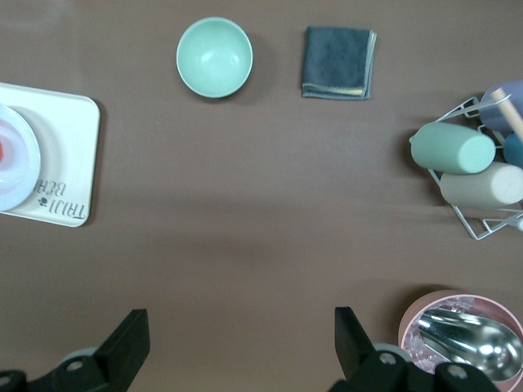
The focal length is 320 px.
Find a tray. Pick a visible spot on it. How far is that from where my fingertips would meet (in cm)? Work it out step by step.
Where the fingertips would meet: at (242, 312), depth ≈ 16.4 cm
Tray: at (64, 120), depth ≈ 63.4 cm
Ahead = object depth − fingertip depth = 63.4 − 16.4 = 47.0 cm
Right of the fingertips ≈ -39.2 cm
Down from the fingertips ≈ -21.5 cm
Distance = √(ahead² + right² + down²) = √(47.0² + (-39.2)² + (-21.5)²) = 64.9 cm
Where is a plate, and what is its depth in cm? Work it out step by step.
Location: (20, 163)
Edge pixels: (20, 116), (20, 203)
Size in the image = 203 − 116 = 87 px
Actual size ≈ 18.0 cm
Depth = focal length × actual size ÷ size in the image = 320 × 18.0 ÷ 87 = 66.2 cm
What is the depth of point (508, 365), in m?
0.527
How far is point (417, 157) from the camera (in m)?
0.518
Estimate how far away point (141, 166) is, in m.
0.631
